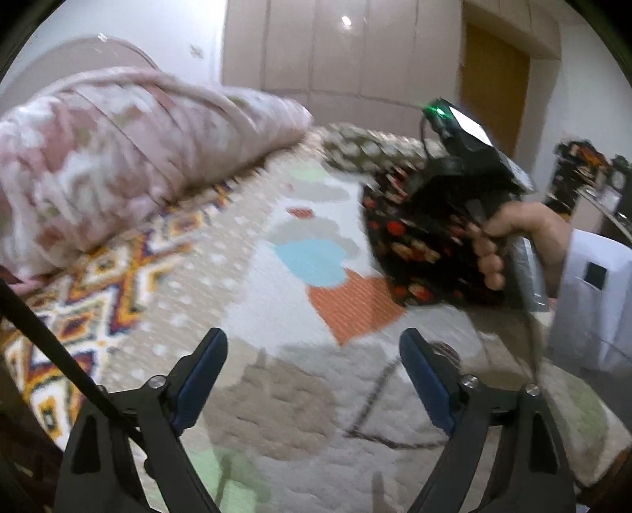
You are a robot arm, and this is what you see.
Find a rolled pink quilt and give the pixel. column 119, row 158
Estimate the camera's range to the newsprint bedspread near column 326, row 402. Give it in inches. not in this picture
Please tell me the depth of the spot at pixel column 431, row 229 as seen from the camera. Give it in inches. about 8.2 inches
